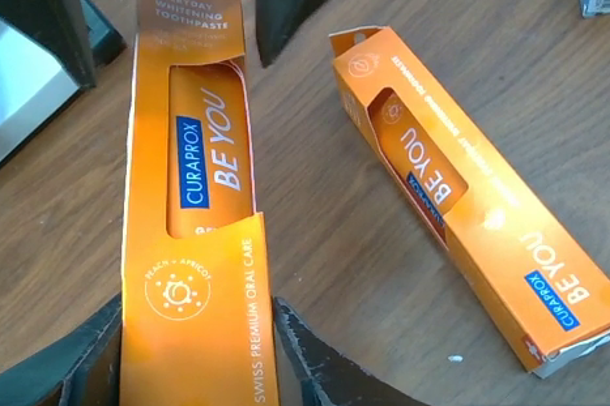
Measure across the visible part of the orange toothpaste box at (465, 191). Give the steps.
True size ≈ 4.3 cm
Edge pixels: (427, 225), (504, 159)
Size in pixels = √((504 − 427)² + (225 − 159)²) = 101 px
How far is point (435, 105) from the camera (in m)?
0.216
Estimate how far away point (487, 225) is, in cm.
19.1
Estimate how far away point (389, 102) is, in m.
0.234
